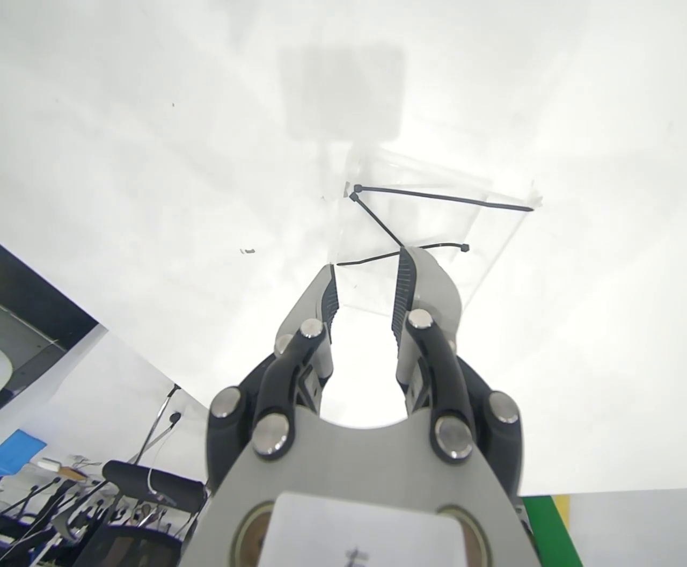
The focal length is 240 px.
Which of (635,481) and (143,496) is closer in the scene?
(635,481)

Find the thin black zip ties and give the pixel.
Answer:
(441,197)

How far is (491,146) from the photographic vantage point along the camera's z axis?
0.139 metres

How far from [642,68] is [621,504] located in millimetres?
2985

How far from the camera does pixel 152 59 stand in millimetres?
131

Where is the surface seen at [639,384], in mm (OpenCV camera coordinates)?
(253, 110, 219)

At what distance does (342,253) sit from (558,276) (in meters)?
0.160

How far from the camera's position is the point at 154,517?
2.568 m

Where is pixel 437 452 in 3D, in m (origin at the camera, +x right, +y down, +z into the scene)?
(0.017, 0.043, 0.055)

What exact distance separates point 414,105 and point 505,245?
0.109m

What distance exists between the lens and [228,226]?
0.586 feet

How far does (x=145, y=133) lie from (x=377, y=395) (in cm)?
29.7

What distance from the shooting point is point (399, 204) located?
160mm

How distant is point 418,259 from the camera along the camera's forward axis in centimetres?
10.9

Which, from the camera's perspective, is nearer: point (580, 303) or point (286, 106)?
point (286, 106)

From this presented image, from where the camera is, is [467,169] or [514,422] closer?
[514,422]

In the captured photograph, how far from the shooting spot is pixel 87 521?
230.3 centimetres

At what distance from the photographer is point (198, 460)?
1855 millimetres
